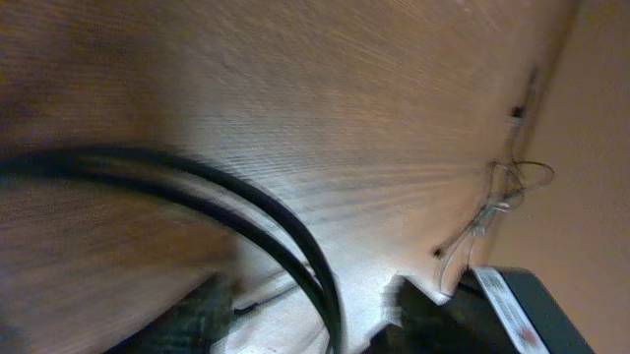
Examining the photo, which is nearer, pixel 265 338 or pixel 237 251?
pixel 237 251

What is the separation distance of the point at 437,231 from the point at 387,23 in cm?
29.4

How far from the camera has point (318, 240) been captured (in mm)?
209

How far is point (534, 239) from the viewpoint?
78.1cm

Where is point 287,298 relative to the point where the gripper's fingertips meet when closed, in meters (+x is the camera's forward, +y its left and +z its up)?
(0.109, 0.017, -0.044)

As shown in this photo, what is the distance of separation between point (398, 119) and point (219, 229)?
0.155 metres

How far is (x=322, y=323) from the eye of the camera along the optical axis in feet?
0.823

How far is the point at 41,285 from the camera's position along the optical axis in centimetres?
9.9

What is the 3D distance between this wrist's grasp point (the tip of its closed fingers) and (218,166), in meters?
0.067

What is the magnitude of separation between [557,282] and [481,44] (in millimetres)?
716

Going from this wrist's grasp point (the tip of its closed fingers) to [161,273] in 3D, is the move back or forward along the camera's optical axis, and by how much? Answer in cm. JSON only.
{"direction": "forward", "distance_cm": 3.5}

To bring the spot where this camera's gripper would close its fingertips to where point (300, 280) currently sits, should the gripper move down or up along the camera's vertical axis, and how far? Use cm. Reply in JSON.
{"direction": "down", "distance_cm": 3.2}

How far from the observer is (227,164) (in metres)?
0.137

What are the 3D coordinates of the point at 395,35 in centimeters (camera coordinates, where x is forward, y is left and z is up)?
(20.0, -5.0, 8.9)

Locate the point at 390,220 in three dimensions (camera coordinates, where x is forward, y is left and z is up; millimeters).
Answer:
(285, -66, -39)

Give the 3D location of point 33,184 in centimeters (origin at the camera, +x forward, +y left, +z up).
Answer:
(9.0, 8.0, -0.2)

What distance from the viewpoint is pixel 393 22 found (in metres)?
0.194

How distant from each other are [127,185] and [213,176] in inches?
1.30

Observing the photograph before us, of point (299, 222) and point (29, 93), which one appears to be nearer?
point (29, 93)

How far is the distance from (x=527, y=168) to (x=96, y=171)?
0.905 metres

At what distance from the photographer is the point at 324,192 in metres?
0.196

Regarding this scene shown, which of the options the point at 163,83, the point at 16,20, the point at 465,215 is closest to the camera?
the point at 16,20

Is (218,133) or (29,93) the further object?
(218,133)

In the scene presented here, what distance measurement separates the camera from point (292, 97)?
15.2 cm

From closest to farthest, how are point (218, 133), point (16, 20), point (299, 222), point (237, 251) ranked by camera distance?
point (16, 20) → point (218, 133) → point (237, 251) → point (299, 222)

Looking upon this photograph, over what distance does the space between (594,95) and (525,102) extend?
27.1cm

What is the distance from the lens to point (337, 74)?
0.171m
